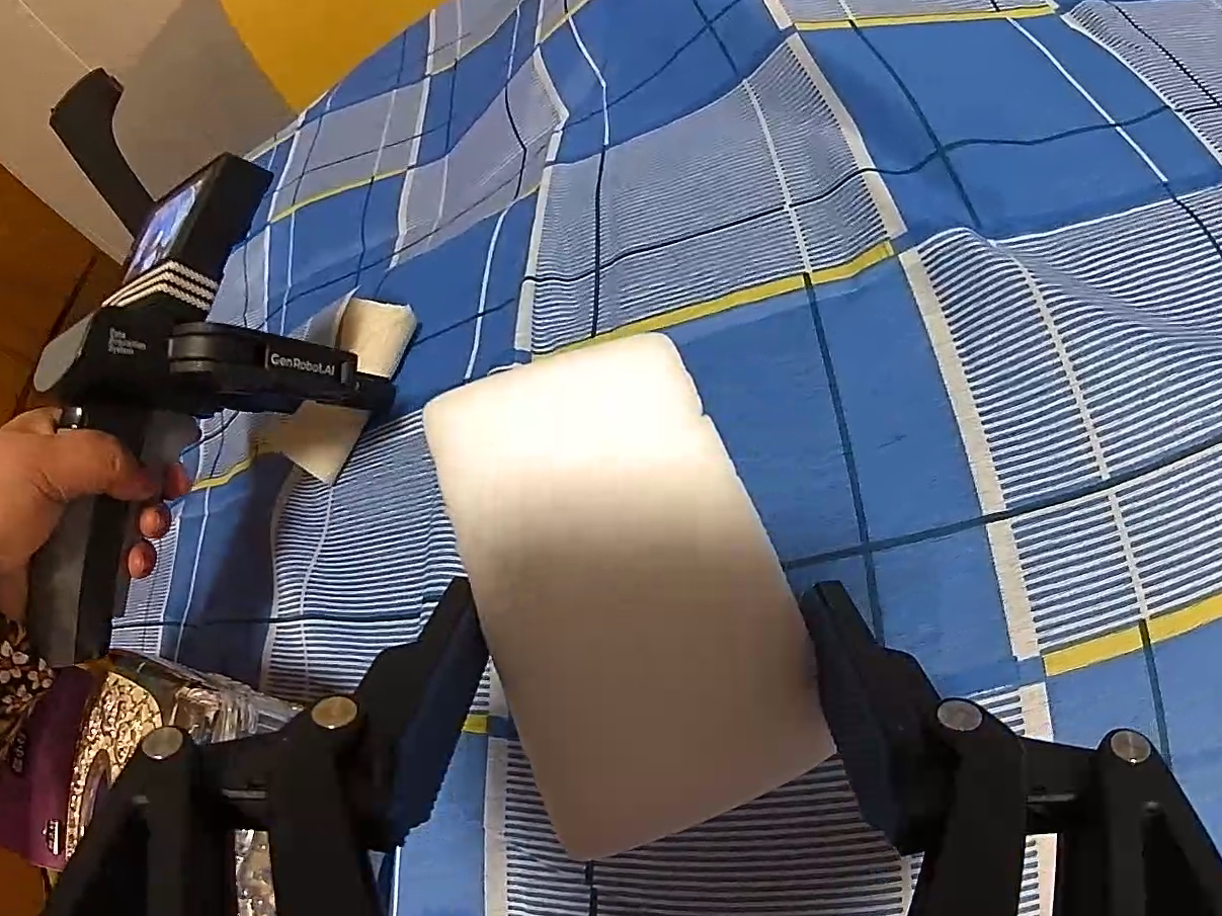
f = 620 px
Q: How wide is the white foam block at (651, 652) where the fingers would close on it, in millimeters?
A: 56 mm
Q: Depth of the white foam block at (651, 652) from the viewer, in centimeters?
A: 10.5 cm
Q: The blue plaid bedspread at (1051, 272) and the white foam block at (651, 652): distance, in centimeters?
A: 19.2 cm
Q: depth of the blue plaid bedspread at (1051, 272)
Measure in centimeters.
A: 18.5 cm
